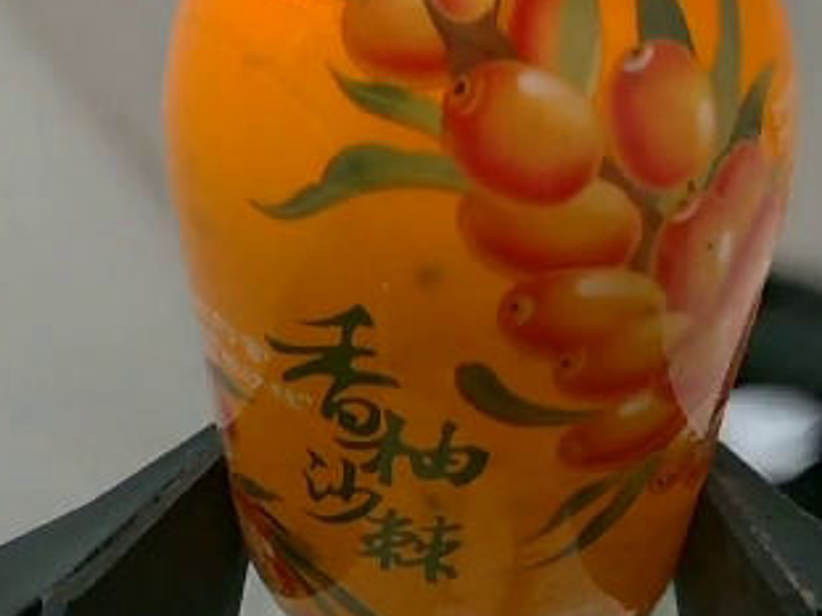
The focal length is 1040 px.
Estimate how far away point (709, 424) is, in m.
0.12
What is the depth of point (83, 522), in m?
0.11
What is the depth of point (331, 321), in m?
0.09
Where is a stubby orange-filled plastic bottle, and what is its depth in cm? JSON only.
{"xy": [485, 80], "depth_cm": 7.8}
